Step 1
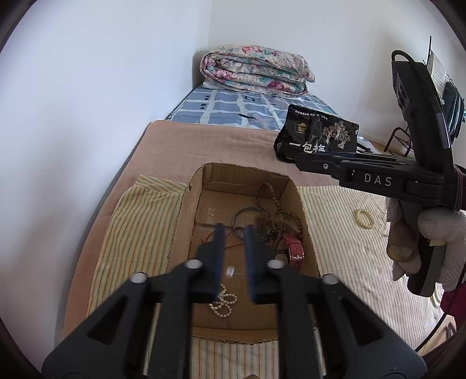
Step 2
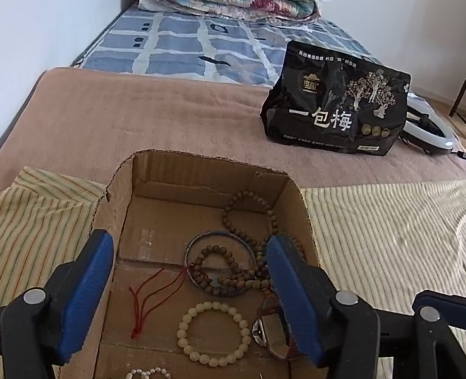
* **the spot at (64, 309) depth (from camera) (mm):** 69
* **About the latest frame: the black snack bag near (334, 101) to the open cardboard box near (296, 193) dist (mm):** 211
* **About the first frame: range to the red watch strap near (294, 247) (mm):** 213
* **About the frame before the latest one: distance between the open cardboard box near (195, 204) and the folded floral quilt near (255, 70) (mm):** 1015
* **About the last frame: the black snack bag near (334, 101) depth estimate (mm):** 430
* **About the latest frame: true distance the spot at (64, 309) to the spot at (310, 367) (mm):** 199
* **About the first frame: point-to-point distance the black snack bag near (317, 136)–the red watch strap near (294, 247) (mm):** 330
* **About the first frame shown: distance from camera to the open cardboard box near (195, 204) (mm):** 298
